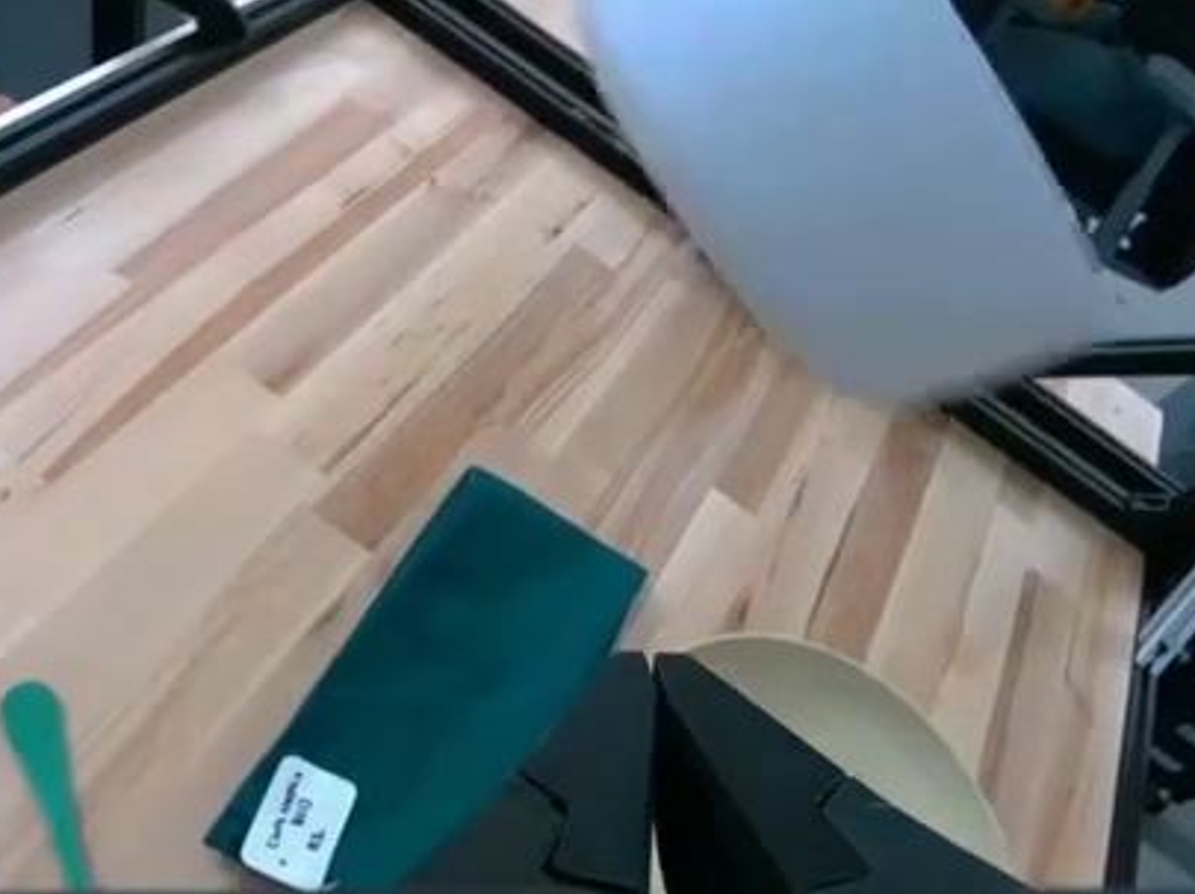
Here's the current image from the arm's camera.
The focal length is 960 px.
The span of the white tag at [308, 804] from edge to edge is 34 millimeters.
